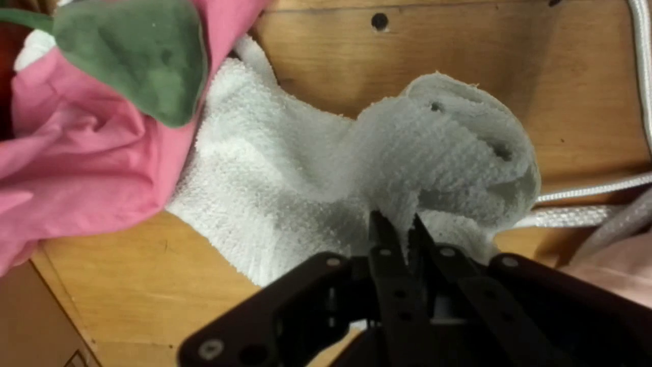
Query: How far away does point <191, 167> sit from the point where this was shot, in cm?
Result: Depth: 22.1 centimeters.
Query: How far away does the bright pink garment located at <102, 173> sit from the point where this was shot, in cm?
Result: Depth: 25.1 centimeters.
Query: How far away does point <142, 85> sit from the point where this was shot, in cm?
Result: Depth: 19.0 centimeters.
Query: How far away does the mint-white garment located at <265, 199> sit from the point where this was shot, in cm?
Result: Depth: 18.6 centimeters.
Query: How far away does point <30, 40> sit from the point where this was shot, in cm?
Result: Depth: 23.6 centimeters.
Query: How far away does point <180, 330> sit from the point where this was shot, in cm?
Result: Depth: 36.7 centimeters.
